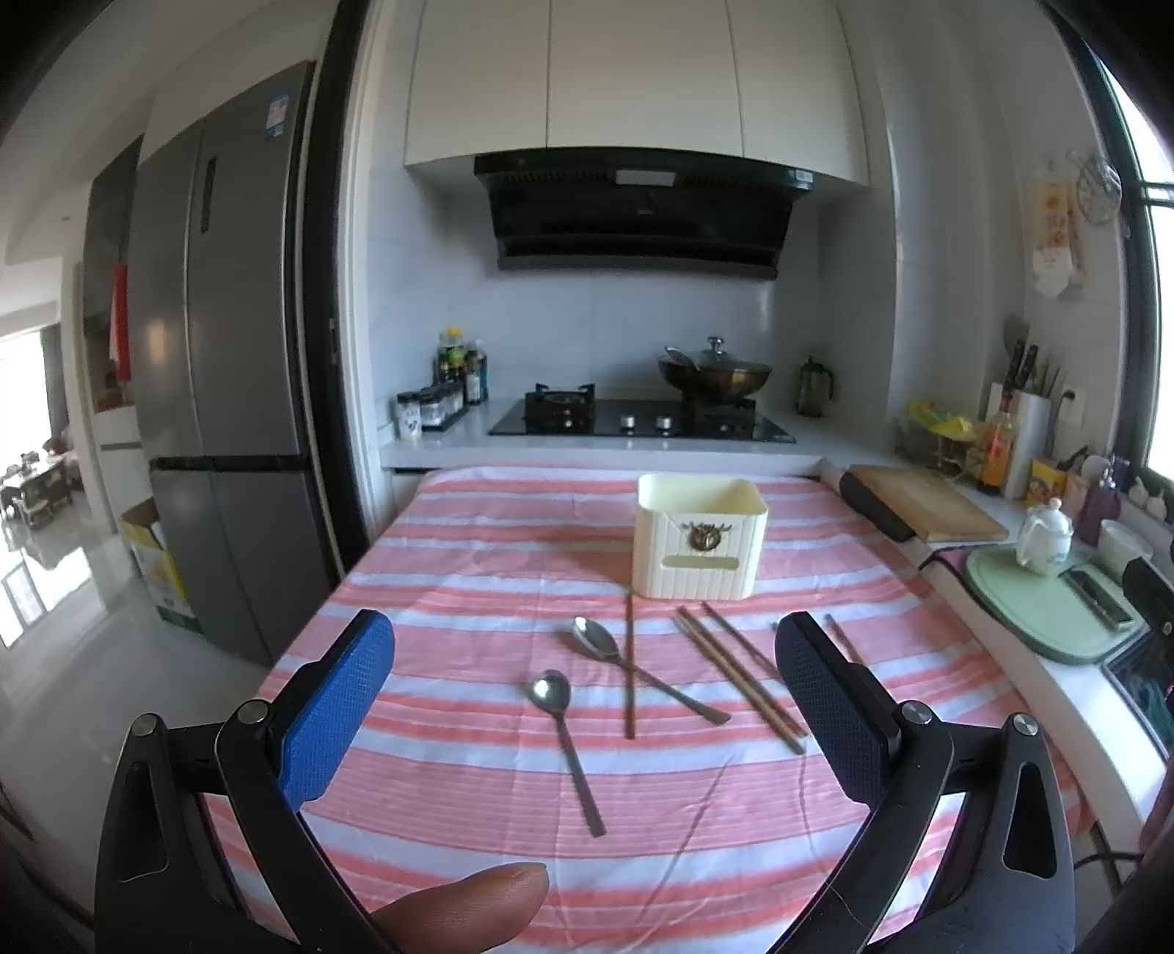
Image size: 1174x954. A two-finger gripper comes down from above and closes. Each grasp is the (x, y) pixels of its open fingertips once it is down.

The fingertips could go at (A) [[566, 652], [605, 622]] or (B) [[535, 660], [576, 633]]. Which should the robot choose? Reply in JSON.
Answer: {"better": "A", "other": "finger_hits_object"}

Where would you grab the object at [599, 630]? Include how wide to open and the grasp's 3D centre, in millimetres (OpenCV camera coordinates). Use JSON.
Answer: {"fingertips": [[570, 651], [608, 625]], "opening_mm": 63, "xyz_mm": [7, 170, 488]}

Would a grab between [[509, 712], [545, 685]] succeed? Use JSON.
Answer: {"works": false, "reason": "finger_hits_object"}

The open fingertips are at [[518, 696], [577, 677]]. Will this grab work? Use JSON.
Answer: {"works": true}

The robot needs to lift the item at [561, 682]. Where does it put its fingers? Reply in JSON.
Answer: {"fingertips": [[524, 696], [580, 693]]}

